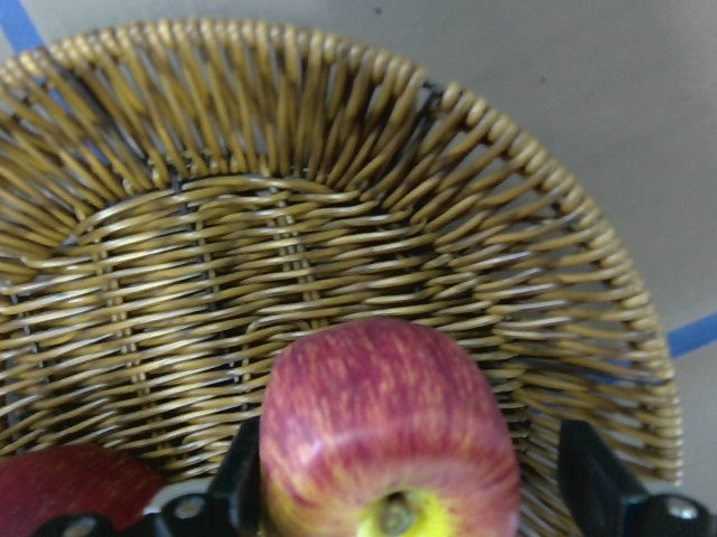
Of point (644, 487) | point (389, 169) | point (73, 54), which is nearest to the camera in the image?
point (644, 487)

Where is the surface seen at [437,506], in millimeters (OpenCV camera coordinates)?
(17, 58, 127)

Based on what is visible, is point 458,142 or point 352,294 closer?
point 458,142

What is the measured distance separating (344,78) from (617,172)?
100 mm

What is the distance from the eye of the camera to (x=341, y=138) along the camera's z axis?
15.3 centimetres

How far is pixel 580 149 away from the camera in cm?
17.3

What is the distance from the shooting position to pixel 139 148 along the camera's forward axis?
0.158 metres

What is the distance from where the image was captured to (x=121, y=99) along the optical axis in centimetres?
14.1

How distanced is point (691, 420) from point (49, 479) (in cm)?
22.0

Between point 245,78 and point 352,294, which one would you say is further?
point 352,294

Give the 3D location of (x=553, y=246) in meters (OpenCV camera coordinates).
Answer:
(0.053, -0.006, 0.151)

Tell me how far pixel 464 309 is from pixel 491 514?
68 millimetres

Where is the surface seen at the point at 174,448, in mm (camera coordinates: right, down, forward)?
(-68, 63, 182)

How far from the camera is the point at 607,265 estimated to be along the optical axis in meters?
0.144

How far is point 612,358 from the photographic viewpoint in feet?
0.523

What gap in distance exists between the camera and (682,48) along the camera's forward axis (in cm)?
16.6

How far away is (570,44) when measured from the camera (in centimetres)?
16.6

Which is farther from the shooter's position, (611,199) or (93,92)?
(611,199)

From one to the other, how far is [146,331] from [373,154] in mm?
99

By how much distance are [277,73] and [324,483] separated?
0.102m

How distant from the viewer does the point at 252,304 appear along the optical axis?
0.583ft

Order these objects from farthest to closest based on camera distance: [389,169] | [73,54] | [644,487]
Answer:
[389,169] > [73,54] > [644,487]

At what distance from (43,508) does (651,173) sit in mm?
209
